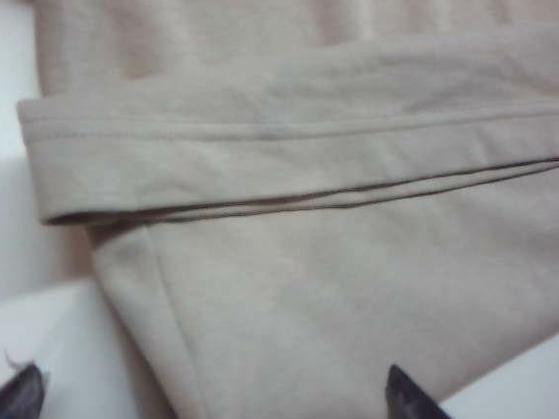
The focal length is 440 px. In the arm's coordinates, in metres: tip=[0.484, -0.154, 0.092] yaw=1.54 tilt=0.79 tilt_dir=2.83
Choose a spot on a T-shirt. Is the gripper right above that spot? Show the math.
T-shirt: at (324, 290)
Where the gripper would land: (191, 367)
Offset right in the picture: about 0.044 m
Offset up in the picture: about 0.022 m
Picture right, in the arm's axes = (cos(yaw), sin(yaw)) = (cos(1.54), sin(1.54)) = (0.031, 1.000)
Picture up, in the arm's axes = (-sin(yaw), cos(yaw)) = (-1.000, 0.031)
Move = offset right * picture right + offset up * picture up = 0.044 * (0.031, 1.000) + 0.022 * (-1.000, 0.031) = (-0.021, 0.045) m
Goal = tip + move = (0.484, -0.154) + (-0.021, 0.045) = (0.463, -0.109) m
Distance to move = sqrt((-0.021)^2 + 0.045^2) = 0.050 m
Lined up (within 0.02 m)? 0.050 >= 0.02, so no
